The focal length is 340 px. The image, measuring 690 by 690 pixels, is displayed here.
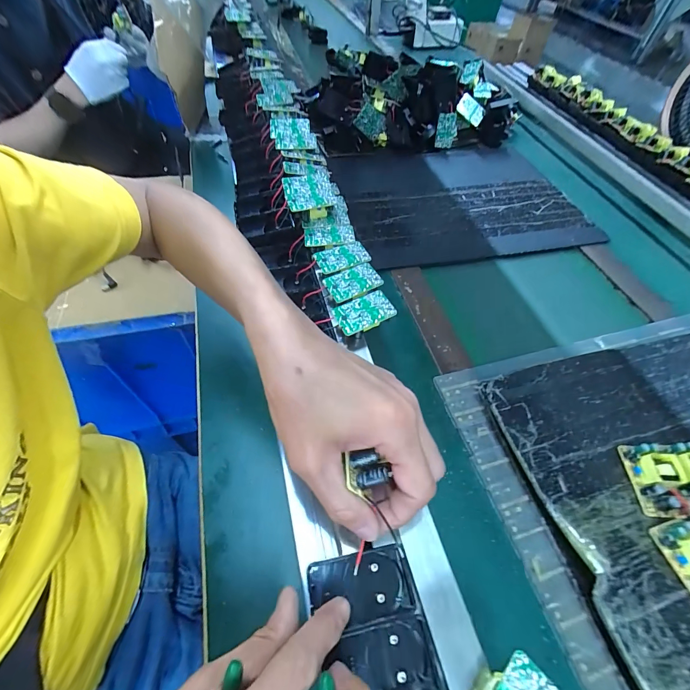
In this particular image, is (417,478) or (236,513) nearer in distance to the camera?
(417,478)

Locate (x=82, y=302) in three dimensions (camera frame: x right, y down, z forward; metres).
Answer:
(-0.380, -0.062, 0.492)

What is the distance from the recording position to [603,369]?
400mm

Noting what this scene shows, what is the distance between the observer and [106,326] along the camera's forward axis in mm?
466

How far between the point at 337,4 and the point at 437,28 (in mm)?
521

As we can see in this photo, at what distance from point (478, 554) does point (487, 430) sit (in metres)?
0.124

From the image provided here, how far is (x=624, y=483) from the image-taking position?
324 mm

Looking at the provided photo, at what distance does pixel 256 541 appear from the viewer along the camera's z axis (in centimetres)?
32.2

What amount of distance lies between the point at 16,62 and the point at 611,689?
49.80 inches

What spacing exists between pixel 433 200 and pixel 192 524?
64.9cm

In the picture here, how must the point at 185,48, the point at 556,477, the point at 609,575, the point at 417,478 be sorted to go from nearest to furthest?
the point at 417,478 → the point at 609,575 → the point at 556,477 → the point at 185,48

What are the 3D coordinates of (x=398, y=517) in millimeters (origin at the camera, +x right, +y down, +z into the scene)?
(33, 105, 206)

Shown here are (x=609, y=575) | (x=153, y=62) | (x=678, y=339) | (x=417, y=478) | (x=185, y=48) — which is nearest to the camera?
(x=417, y=478)

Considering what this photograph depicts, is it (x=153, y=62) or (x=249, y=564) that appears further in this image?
(x=153, y=62)

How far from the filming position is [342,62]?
3.105 ft

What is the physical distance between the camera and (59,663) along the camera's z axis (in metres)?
0.306

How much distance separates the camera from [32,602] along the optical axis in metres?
0.301

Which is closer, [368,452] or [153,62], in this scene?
[368,452]

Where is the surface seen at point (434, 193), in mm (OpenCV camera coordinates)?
(175, -297, 665)

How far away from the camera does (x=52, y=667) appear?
29.9 cm

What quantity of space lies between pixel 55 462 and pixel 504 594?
0.420 metres

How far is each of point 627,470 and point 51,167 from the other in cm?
56.0

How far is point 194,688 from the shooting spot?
176 mm
